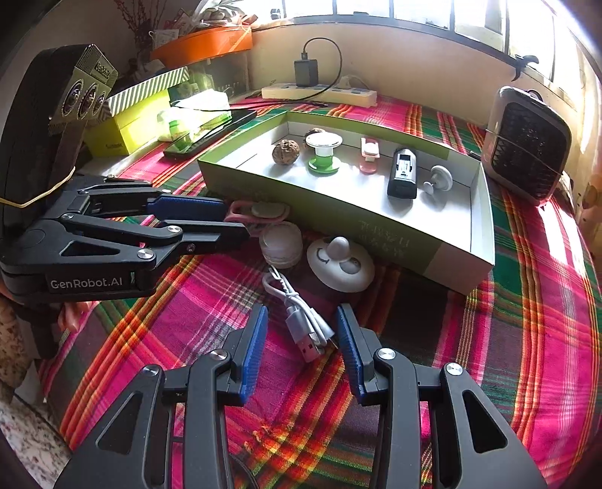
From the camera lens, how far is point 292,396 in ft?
0.33

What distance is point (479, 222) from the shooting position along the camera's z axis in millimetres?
143

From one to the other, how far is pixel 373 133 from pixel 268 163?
0.395ft

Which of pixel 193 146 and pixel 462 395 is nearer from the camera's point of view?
pixel 462 395

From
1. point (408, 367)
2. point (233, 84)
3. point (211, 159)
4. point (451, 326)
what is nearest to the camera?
point (408, 367)

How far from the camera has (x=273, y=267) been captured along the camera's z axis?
0.462 feet

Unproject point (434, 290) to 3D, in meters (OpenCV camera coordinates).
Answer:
(0.089, 0.025, 0.132)

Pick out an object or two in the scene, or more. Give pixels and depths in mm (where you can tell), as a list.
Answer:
- box (478, 263): 103 mm
- plaid-covered bench (527, 320)
- coiled white USB cable (297, 320)

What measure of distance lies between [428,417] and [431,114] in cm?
52.2

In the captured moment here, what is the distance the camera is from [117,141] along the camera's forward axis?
32.2 centimetres

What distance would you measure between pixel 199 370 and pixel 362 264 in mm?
100

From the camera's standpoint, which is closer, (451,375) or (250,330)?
(451,375)

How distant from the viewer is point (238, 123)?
31.9 cm

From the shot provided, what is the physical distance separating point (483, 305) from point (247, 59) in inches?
29.62

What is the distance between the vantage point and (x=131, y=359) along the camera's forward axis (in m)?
0.11

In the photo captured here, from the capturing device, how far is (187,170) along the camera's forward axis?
0.25 m

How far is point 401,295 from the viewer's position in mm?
133

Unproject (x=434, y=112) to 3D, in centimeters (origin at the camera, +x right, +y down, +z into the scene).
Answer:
(30.4, -31.6, 38.6)
